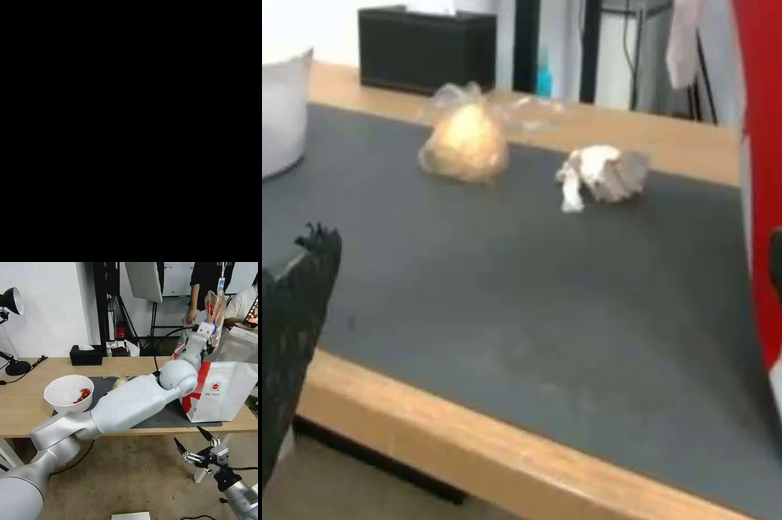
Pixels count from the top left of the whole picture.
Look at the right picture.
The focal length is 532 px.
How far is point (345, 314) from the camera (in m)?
0.36
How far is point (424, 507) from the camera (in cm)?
131.4
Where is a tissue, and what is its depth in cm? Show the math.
Location: (603, 172)
Edges: (560, 185), (649, 161)
Span in the image = √((649 - 560)² + (185 - 161)²) = 92 px
Real span ≈ 8.5 cm
Distance from the camera = focal length · real span / span in the image = 532 · 8.5 / 92 = 49.2 cm
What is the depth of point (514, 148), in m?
0.65
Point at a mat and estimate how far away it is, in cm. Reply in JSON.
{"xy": [486, 291], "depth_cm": 38.5}
